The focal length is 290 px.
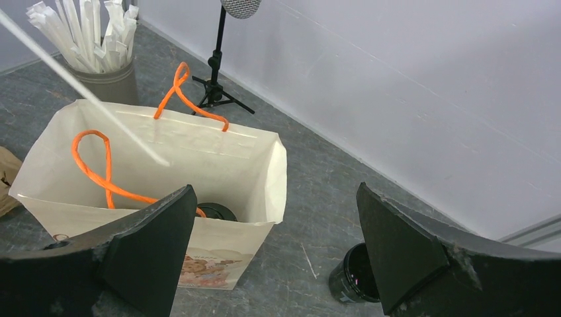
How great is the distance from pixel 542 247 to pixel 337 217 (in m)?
0.45

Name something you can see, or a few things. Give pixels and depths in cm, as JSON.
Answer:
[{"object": "black lidded cup", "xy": [214, 211], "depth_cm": 41.4}]

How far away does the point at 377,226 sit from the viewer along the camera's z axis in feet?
0.39

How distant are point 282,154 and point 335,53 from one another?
40.3cm

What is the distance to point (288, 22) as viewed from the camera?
643 millimetres

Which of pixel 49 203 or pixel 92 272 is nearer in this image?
pixel 92 272

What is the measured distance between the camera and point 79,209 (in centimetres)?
22.5

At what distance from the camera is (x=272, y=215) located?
28.1 cm

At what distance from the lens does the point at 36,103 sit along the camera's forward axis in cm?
57.1

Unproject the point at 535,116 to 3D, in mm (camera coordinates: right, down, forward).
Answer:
(469, -79, 519)

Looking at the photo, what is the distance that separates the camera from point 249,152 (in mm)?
354

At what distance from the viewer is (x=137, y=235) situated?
8.8 centimetres

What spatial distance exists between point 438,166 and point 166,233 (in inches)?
27.42

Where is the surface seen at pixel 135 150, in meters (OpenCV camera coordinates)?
(-0.173, -0.010, 0.342)

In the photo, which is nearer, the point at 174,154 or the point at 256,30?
the point at 174,154

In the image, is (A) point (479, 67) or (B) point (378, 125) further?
(B) point (378, 125)

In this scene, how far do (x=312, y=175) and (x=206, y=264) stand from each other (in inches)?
14.77

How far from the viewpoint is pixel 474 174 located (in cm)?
63.7
